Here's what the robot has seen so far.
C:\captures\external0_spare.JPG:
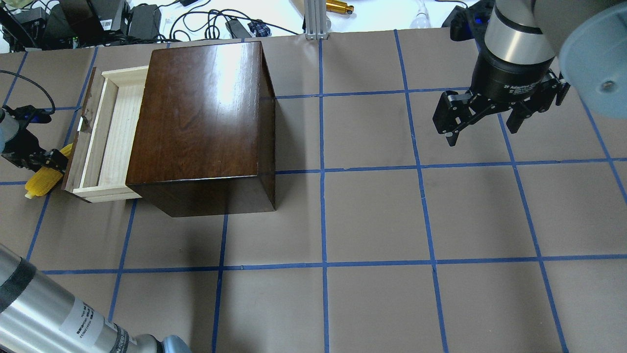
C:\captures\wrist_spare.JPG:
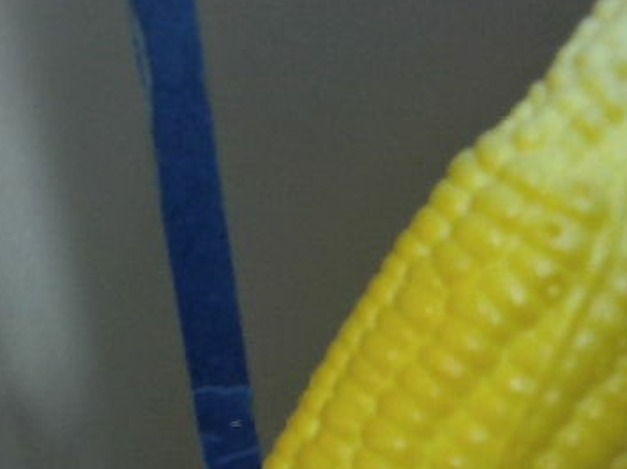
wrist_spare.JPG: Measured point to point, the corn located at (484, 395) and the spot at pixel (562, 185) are 1 in apart.
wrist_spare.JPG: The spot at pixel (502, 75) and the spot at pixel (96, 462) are 4 in apart.
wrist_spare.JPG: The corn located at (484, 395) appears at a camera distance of 4 in.
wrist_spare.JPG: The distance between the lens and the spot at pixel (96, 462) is 6 in.
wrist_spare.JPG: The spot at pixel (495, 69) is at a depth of 5 in.
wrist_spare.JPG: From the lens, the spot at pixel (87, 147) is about 5 in away.
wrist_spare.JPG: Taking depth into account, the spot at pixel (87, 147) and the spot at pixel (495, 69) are 3 in apart.
